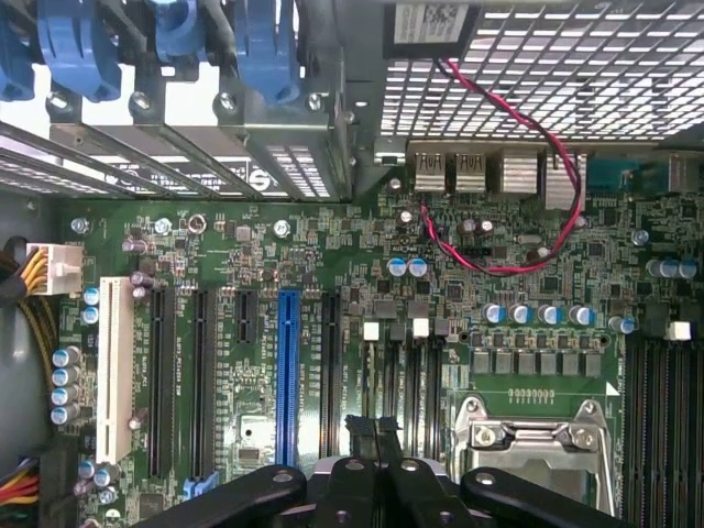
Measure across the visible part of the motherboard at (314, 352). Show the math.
Actual size ≈ 26.5 cm
Edge pixels: (81, 358), (628, 345)
Apparent size = √((628 − 81)² + (358 − 345)²) = 547 px
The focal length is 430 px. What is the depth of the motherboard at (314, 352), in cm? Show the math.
Depth = focal length × actual size ÷ apparent size = 430 × 26.5 ÷ 547 = 20.8 cm
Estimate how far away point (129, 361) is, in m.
0.21
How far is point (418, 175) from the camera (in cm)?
19.1
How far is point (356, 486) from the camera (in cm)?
8.9
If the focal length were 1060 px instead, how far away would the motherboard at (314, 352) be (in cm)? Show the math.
Depth = focal length × actual size ÷ apparent size = 1060 × 26.5 ÷ 547 = 51.4 cm
